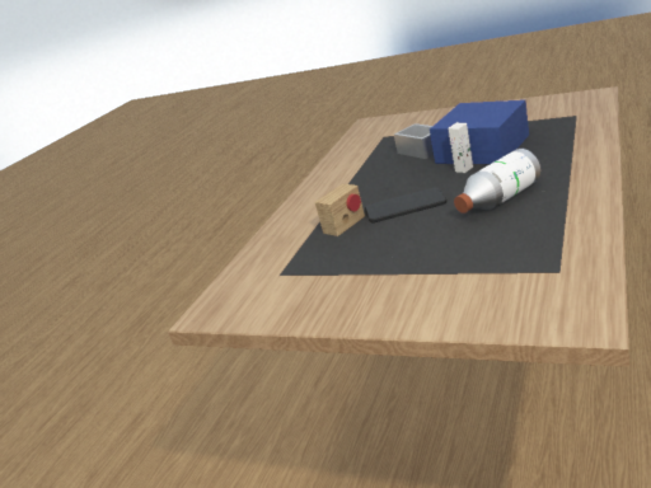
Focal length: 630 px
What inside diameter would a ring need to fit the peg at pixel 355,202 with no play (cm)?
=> 3
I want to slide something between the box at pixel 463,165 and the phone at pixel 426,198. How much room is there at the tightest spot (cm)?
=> 8
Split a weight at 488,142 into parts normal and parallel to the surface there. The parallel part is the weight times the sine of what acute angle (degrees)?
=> 90
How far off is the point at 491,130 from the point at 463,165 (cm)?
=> 8
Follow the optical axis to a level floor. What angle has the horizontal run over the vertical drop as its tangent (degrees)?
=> 63
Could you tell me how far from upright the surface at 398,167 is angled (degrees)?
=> 90
